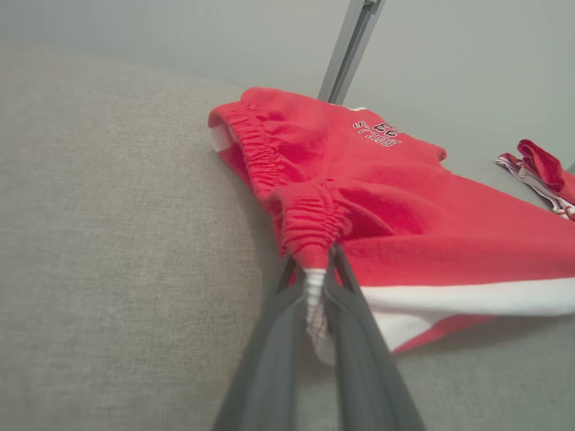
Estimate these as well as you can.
Which is closer to the camera if you compare the surface at x=263, y=148 and the surface at x=113, y=87?
A. the surface at x=263, y=148 B. the surface at x=113, y=87
-> A
Distance of the surface at x=309, y=53 from camera < 30 cm?
A. No B. Yes
-> A
Would you say the surface at x=43, y=272 or the surface at x=392, y=65 is farther from the camera?
A. the surface at x=392, y=65 B. the surface at x=43, y=272
-> A
i need the depth for the surface at x=36, y=279
A. 8.8 cm B. 13.5 cm
-> B
Report the depth value at the surface at x=8, y=245.
A. 14.2 cm B. 8.7 cm
-> A
